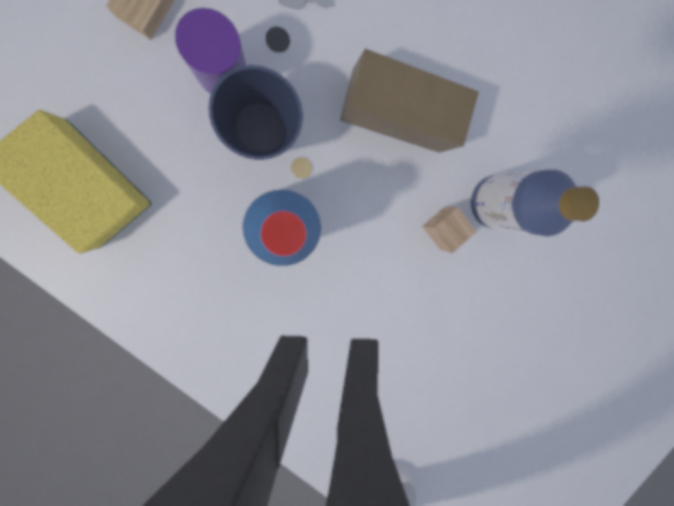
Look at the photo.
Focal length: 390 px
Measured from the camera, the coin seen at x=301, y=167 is 16 in away.
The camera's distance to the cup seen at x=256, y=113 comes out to 16 in.
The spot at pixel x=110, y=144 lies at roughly 15 in from the camera.
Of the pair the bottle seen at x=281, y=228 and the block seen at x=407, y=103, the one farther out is the block.
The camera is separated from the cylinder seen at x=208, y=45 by 12 in.
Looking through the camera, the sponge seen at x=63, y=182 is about 14 in away.
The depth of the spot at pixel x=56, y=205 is 14 in.
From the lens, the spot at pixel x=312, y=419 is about 18 in away.
